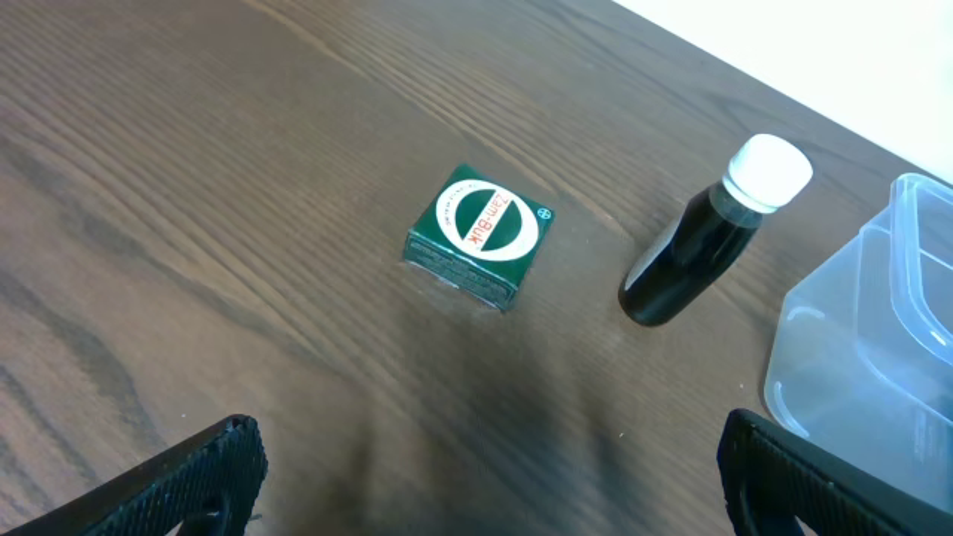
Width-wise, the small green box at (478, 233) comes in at 6.0 cm.
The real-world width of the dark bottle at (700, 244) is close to 3.3 cm.
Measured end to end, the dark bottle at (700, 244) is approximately 11.5 cm.
